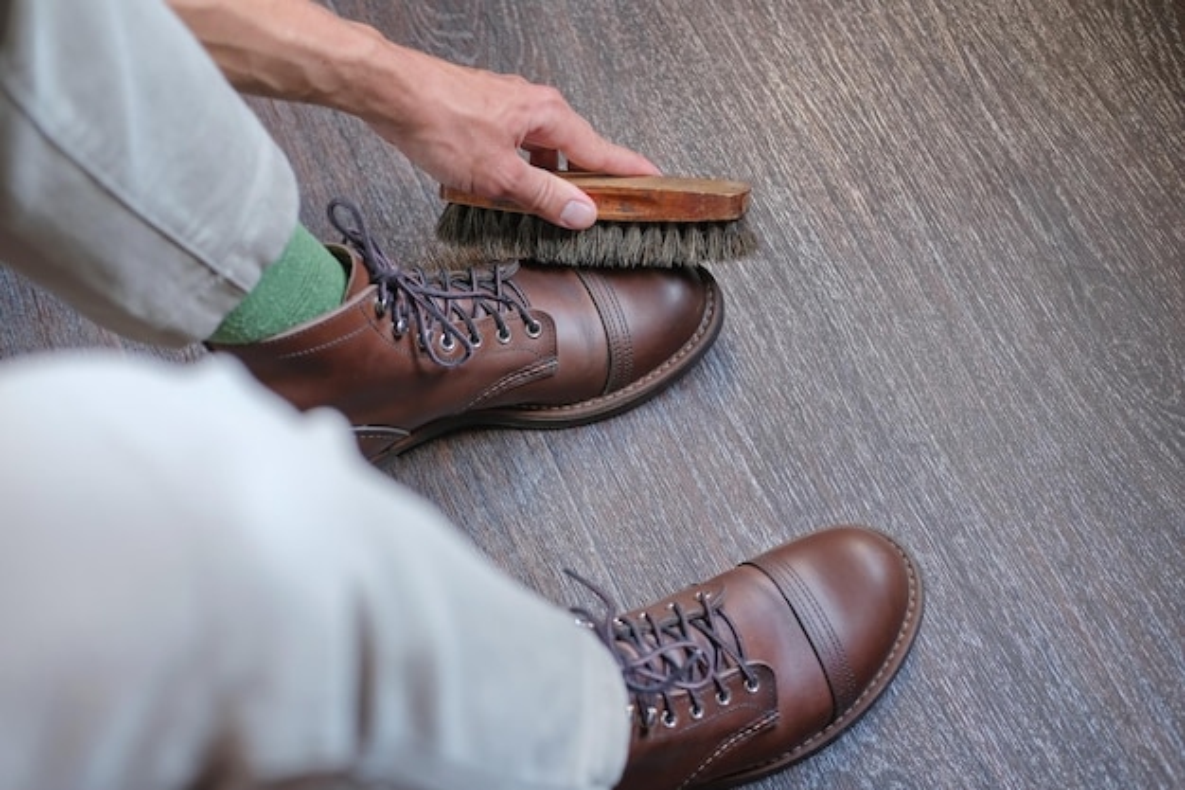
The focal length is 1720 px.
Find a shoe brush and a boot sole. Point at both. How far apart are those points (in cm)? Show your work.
Shoe brush: pixel (618, 224), depth ≈ 97.0 cm
Boot sole: pixel (593, 404), depth ≈ 100.8 cm
Offset in the image plane ≈ 10.2 cm
Depth offset = 100.8 − 97.0 = 3.8 cm
Distance = √(offset in the image plane² + depth offset²) = √(10.2² + 3.8²) = 10.9 cm
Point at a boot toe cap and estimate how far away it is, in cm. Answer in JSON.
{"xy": [850, 607], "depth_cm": 93.7}
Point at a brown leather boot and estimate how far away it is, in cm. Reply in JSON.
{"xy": [487, 343], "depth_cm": 96.4}
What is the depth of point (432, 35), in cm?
112.0
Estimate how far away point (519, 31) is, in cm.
111.9
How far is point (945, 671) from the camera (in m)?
0.947
